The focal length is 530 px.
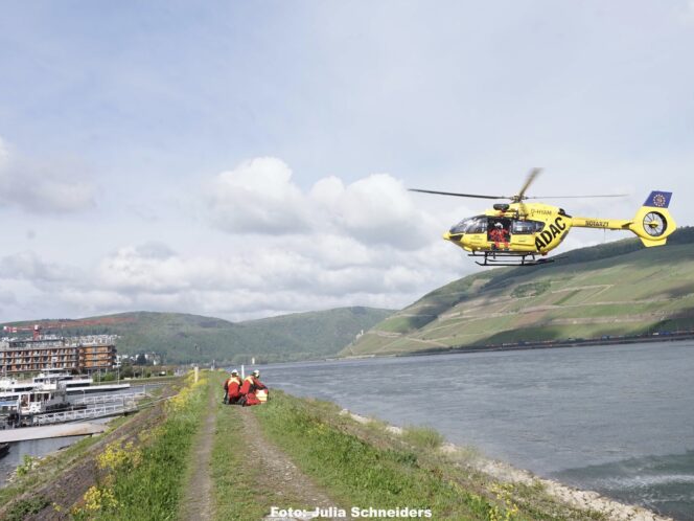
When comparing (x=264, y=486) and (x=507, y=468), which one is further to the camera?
(x=507, y=468)

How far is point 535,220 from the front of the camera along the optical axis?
102 feet

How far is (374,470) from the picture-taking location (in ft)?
57.6

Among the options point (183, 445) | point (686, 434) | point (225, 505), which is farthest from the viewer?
point (686, 434)

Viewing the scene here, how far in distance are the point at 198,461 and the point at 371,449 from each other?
7.31 m

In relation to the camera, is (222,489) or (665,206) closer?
(222,489)

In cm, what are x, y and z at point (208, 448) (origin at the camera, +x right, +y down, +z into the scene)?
(-574, 778, 2215)

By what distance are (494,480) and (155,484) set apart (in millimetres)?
18007

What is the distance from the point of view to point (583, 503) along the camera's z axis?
2453 centimetres

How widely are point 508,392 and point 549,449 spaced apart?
120 feet

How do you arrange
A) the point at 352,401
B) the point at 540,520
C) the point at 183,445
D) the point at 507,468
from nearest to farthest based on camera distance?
the point at 540,520, the point at 183,445, the point at 507,468, the point at 352,401

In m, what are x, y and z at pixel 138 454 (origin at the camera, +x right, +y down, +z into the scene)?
(-7.64, 7.11, 19.61)

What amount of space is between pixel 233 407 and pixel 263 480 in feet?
62.5

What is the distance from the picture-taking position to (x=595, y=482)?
2906 cm

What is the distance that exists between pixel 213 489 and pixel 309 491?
2.90 m

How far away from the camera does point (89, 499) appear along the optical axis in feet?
50.2

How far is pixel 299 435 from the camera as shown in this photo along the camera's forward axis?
2362cm

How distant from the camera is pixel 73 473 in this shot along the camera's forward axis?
25.1 m

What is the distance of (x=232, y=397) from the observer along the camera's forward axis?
1430 inches

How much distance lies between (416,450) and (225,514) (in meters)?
20.7

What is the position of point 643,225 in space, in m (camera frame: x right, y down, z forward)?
(18.68, -2.19, 33.48)

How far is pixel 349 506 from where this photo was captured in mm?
14365

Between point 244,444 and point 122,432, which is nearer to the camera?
point 244,444
